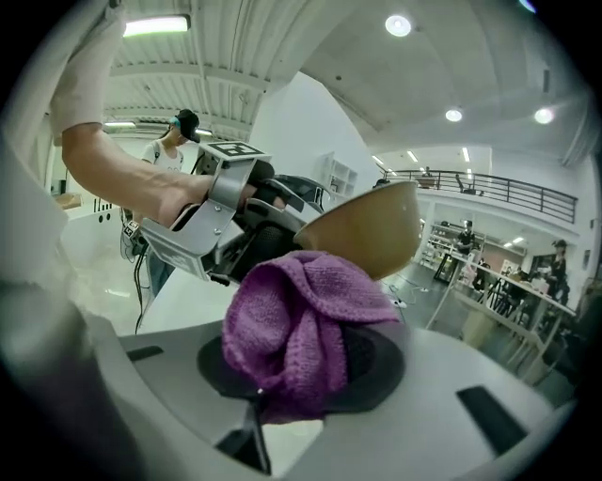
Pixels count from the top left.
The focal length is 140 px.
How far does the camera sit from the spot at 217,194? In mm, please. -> 113 millimeters.
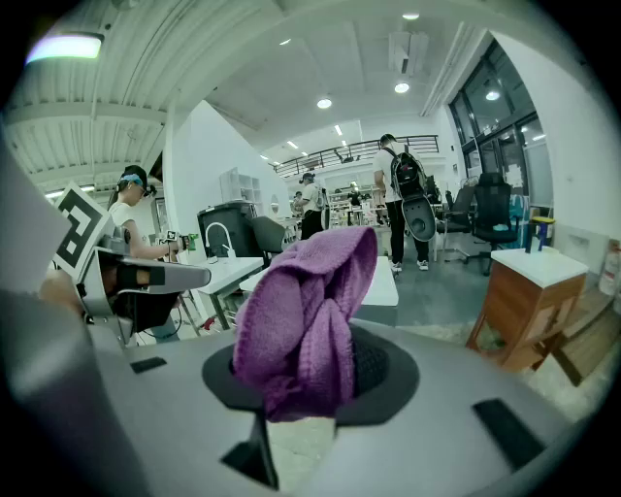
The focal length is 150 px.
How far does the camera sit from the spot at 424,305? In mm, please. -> 918 millimeters.
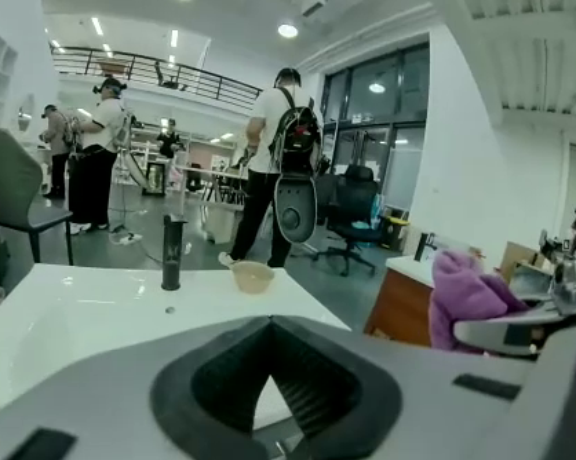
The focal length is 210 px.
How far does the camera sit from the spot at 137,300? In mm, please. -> 351 millimeters.
